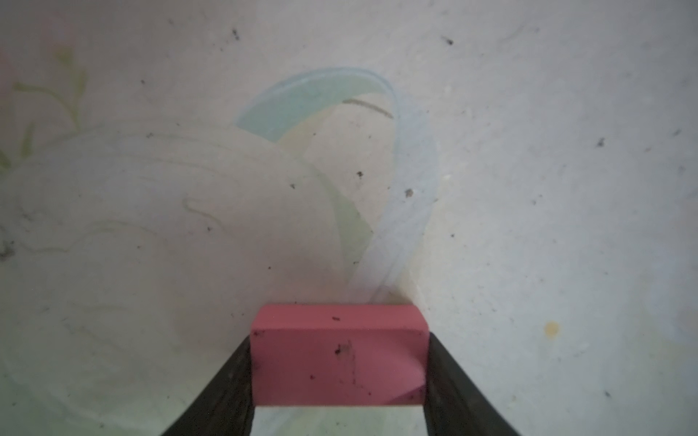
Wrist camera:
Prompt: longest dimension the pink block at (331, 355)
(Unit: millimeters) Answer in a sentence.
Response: Measured along its longest side, the pink block at (331, 355) is about 60 mm.

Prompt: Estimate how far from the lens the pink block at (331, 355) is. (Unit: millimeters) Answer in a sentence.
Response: The photo places the pink block at (331, 355) at a depth of 83 mm.

